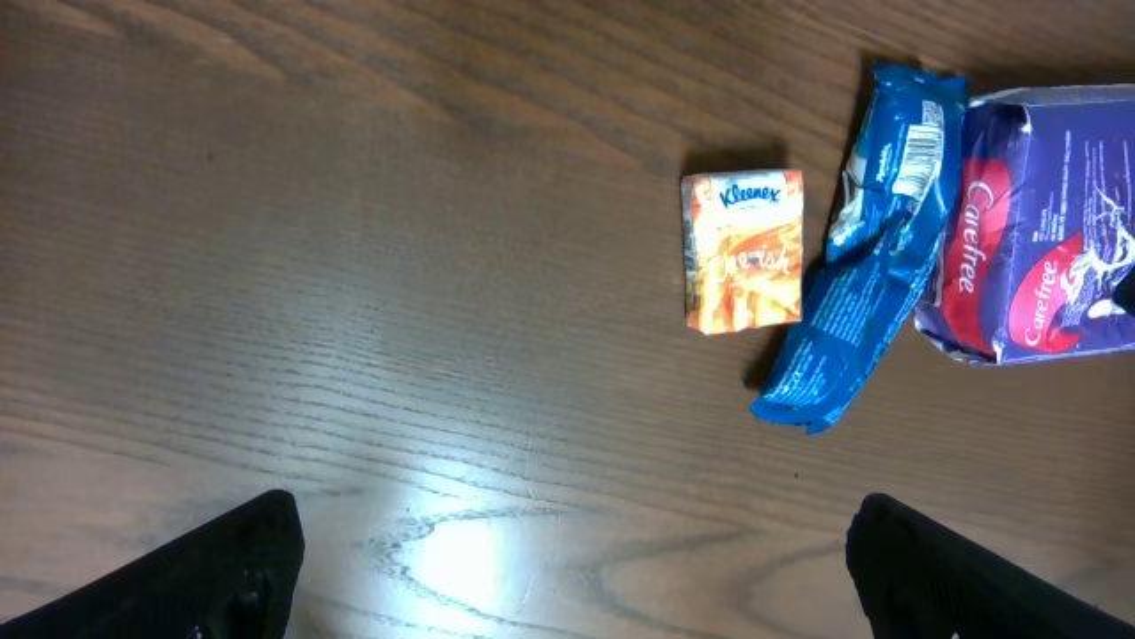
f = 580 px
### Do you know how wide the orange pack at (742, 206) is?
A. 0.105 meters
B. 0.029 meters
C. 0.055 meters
C. 0.055 meters

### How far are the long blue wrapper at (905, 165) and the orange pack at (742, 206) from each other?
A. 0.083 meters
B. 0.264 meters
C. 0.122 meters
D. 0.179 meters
A. 0.083 meters

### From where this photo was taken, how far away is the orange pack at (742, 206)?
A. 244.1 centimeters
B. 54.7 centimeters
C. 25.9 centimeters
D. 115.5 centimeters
C. 25.9 centimeters

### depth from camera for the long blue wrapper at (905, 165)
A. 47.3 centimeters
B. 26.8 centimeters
B. 26.8 centimeters

